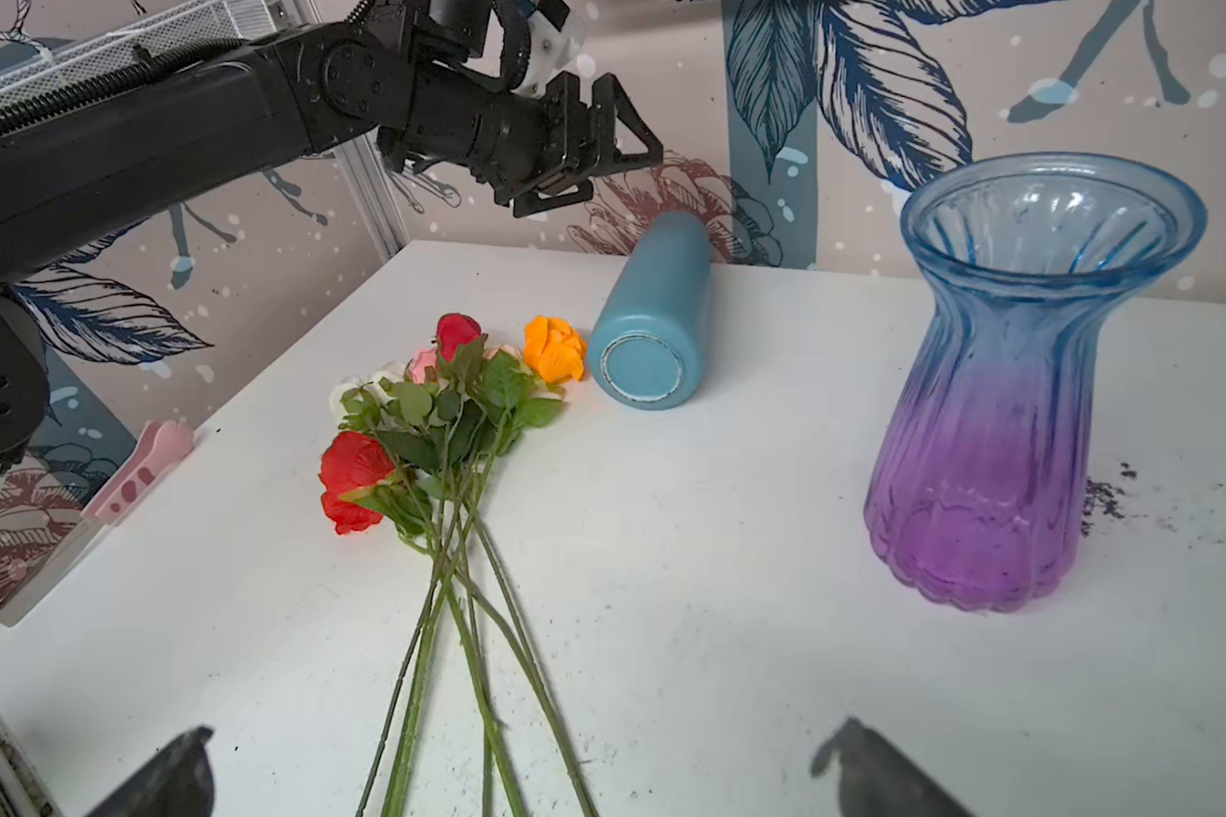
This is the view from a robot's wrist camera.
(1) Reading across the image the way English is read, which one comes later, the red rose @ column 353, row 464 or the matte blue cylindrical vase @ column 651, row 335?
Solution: the matte blue cylindrical vase
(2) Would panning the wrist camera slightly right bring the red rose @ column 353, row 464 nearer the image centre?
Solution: no
